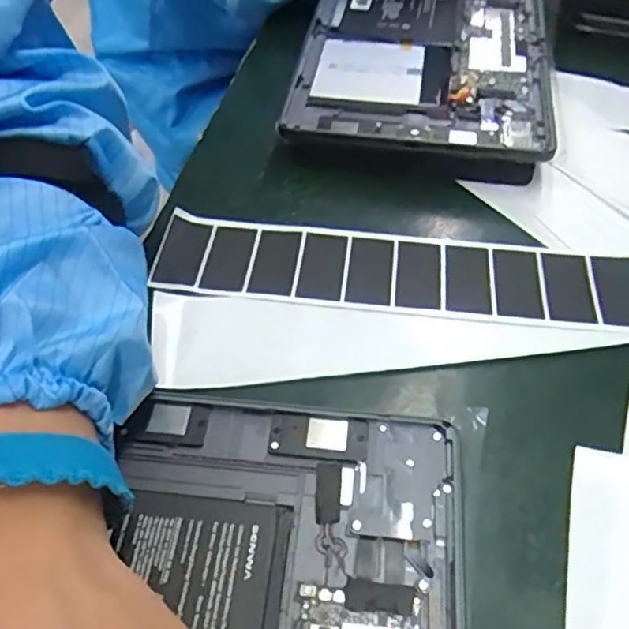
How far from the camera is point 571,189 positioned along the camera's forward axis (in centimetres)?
39.5

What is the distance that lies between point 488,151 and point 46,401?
0.289m

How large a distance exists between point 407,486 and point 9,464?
0.470 ft

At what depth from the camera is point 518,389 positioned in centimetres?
29.9

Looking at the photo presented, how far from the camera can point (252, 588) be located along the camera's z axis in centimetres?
22.2

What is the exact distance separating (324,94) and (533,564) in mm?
311

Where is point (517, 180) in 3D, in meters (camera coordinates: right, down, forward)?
(0.126, -0.083, 0.389)

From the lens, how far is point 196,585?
222mm

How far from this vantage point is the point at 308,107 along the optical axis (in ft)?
1.343

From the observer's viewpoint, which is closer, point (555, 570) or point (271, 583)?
point (271, 583)

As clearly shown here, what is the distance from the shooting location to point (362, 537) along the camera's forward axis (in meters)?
0.232

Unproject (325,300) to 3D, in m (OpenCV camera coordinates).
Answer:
(0.006, -0.007, 0.335)

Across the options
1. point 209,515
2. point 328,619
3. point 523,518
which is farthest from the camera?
point 523,518

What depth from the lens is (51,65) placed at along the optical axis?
0.927 feet

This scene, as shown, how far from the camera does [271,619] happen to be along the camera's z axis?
21.6 centimetres

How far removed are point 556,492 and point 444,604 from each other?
0.082 m

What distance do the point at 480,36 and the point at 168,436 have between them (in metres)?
0.375

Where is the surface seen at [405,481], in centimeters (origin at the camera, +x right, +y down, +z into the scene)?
(3.6, 6.6, 24.5)

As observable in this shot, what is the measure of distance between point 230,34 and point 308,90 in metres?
0.408

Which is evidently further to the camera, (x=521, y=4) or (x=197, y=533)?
(x=521, y=4)

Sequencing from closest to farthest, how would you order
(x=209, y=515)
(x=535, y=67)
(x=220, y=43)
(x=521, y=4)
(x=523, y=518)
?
(x=209, y=515)
(x=523, y=518)
(x=535, y=67)
(x=521, y=4)
(x=220, y=43)

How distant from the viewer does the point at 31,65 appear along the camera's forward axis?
276 mm

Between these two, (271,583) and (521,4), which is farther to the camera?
(521,4)
